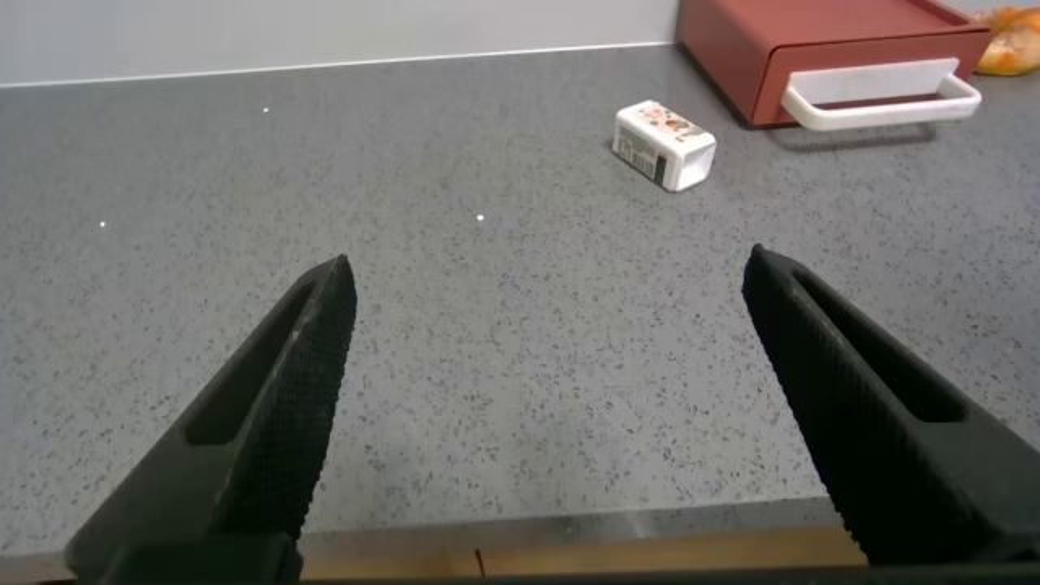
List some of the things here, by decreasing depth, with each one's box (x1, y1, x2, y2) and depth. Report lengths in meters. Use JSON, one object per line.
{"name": "red box with handle", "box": [678, 0, 991, 130], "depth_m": 0.447}
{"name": "small white box", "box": [613, 101, 717, 192], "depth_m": 0.406}

